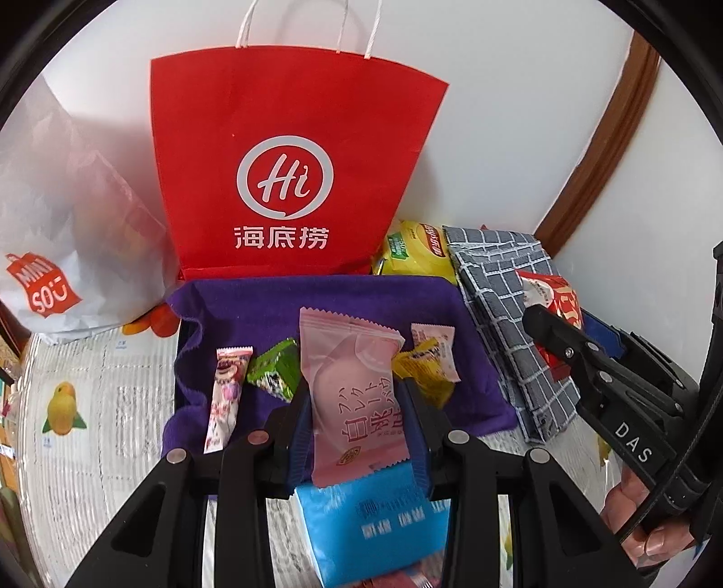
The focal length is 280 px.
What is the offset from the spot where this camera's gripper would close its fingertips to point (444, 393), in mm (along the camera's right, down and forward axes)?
(81, 38, 109)

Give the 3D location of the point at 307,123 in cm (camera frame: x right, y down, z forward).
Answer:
(-3.7, -14.5, 17.4)

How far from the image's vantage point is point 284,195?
22.5 centimetres

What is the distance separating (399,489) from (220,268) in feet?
0.894

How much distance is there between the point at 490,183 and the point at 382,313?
0.307 meters

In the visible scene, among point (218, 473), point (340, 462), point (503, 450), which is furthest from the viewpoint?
point (503, 450)

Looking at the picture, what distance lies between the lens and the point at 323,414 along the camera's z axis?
0.105 metres

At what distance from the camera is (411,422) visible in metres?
0.089

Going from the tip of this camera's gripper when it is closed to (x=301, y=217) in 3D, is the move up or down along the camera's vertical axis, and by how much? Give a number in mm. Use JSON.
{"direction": "up", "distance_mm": 126}

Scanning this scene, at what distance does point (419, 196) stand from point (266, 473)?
1.385 ft

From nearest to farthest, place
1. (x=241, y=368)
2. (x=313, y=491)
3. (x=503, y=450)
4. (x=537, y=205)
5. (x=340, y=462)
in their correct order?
1. (x=340, y=462)
2. (x=313, y=491)
3. (x=241, y=368)
4. (x=503, y=450)
5. (x=537, y=205)

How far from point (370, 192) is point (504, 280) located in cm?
28.9

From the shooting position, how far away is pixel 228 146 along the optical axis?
6.76 inches

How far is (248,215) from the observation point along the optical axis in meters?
0.232

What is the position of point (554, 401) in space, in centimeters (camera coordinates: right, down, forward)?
(26.8, 11.8, 29.3)

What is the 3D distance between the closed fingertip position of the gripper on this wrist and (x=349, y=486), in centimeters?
9.7

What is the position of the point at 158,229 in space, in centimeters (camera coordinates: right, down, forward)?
(-22.5, -9.6, 24.7)

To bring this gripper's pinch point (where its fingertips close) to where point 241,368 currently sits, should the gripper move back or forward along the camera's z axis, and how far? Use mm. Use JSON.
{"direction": "forward", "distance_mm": 110}

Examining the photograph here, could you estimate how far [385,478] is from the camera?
180 mm

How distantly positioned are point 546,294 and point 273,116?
8.60 inches

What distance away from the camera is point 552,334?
11.5cm

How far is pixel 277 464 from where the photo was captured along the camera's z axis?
0.068 meters

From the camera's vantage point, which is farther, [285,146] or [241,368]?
[241,368]

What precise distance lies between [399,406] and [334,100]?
0.206 m

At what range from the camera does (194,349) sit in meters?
0.223

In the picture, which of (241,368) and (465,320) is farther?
(465,320)

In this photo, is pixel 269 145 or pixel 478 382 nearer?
pixel 269 145
